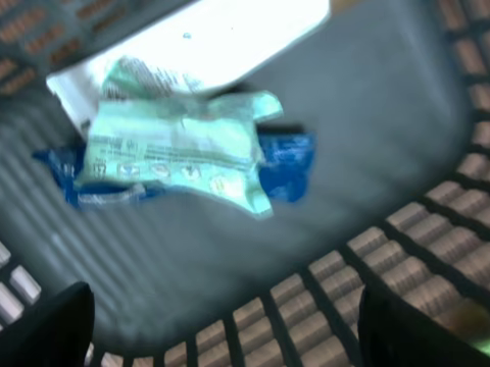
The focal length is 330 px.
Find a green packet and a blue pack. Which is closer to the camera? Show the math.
Green packet: pixel (174, 142), depth ≈ 18.8 cm
Blue pack: pixel (287, 149), depth ≈ 23.2 cm
Depths: 18.8 < 23.2
Closer to the camera: green packet
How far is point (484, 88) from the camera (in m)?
0.236
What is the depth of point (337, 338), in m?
0.204
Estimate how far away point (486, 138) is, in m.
0.246
